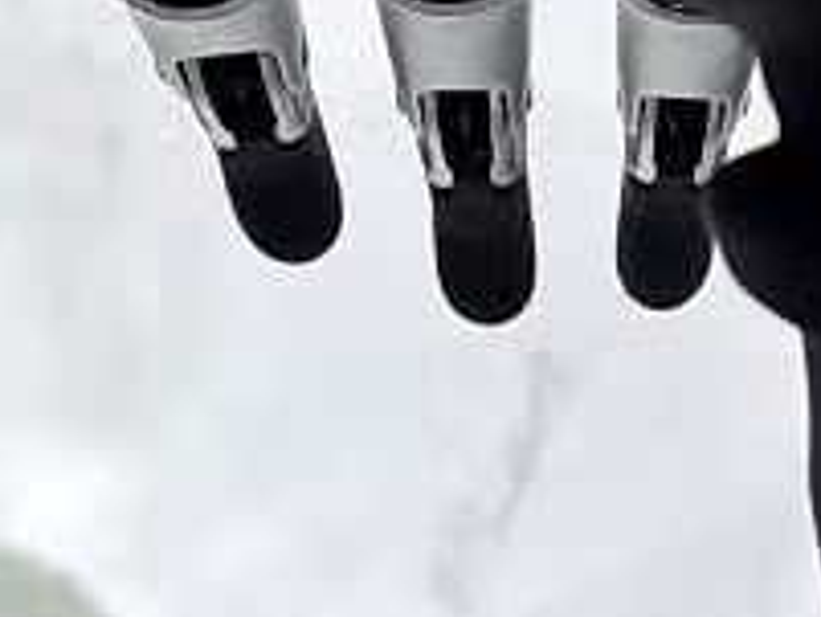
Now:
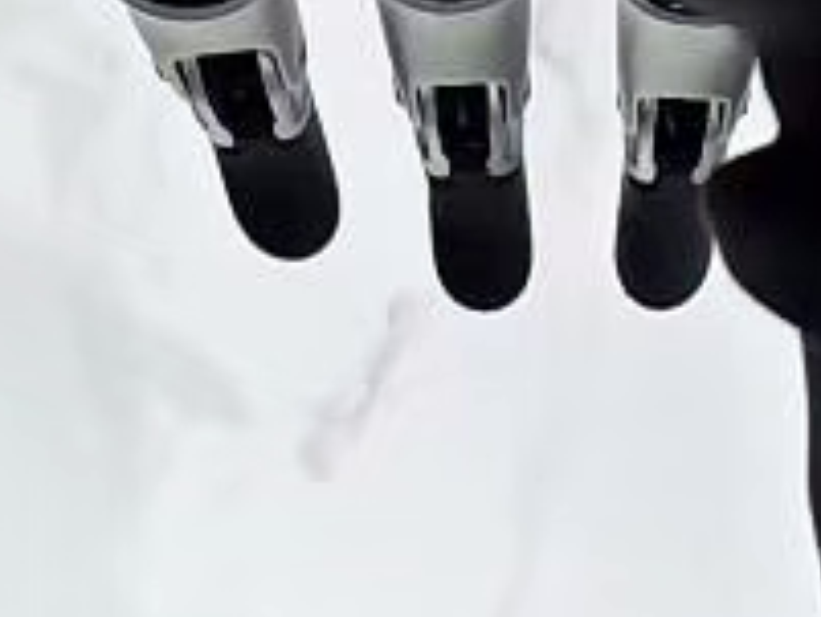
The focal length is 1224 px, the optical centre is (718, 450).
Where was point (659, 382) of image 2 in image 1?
out of view
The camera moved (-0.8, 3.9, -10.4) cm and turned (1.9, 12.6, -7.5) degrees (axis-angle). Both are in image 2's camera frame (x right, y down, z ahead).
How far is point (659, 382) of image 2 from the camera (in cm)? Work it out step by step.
Match in image 1: out of view, so can't triangulate
Estimated depth ≈ 53.1 cm
